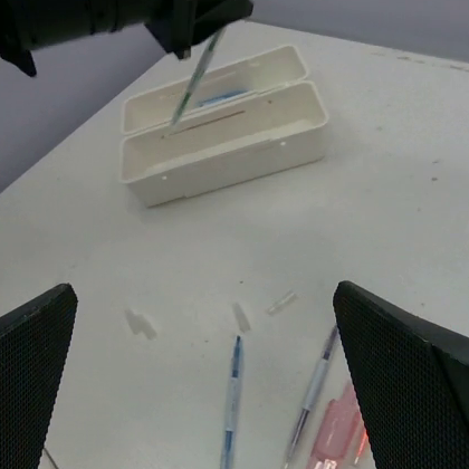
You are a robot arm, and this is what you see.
Are the gripper fingertips closer than 200 mm to the pink marker at x=342, y=417?

No.

Whether the blue pen at x=236, y=375 is to the gripper's right.

Yes.

How far must I push the gripper forward so the fingertips line up with the blue pen at x=236, y=375 in millimeters? A rough figure will do.

Approximately 81 mm.

